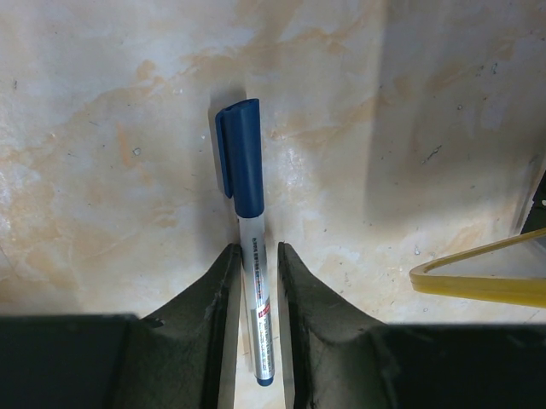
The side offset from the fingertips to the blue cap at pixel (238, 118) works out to 7 mm to the left.
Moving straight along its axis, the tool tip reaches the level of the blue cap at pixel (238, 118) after 16 mm.
